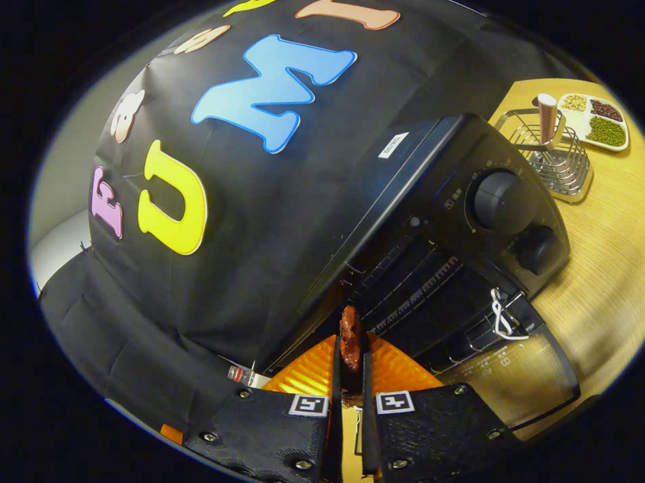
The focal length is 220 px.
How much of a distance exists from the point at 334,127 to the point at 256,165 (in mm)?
193

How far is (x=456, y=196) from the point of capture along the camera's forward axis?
8.5 cm

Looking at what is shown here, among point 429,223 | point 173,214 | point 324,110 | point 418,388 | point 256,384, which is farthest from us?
point 173,214

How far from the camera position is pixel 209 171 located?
0.440 metres

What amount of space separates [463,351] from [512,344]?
6.5 cm

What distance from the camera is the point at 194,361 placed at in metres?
0.731

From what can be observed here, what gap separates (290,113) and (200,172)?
26.3 centimetres

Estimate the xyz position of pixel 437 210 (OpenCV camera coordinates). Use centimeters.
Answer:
(5.3, -1.7, 8.9)

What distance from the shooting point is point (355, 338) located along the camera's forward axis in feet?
0.352

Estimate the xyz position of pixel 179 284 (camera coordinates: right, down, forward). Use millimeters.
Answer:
(-524, 170, 639)

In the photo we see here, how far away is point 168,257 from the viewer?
59.1 cm

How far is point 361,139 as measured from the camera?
39.7 cm

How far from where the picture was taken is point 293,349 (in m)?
0.157

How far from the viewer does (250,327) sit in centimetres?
69.2

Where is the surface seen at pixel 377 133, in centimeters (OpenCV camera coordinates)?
(10.8, -25.5, 38.6)

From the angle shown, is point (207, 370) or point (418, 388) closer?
point (418, 388)

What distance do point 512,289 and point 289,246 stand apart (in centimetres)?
49.9

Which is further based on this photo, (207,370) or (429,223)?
(207,370)

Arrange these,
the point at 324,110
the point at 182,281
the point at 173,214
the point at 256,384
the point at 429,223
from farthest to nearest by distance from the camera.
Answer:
1. the point at 182,281
2. the point at 173,214
3. the point at 324,110
4. the point at 256,384
5. the point at 429,223

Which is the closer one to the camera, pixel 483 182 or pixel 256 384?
pixel 483 182

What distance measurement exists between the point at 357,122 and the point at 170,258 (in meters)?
0.702

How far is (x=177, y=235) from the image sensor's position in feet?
1.725

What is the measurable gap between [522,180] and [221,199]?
53.9 centimetres
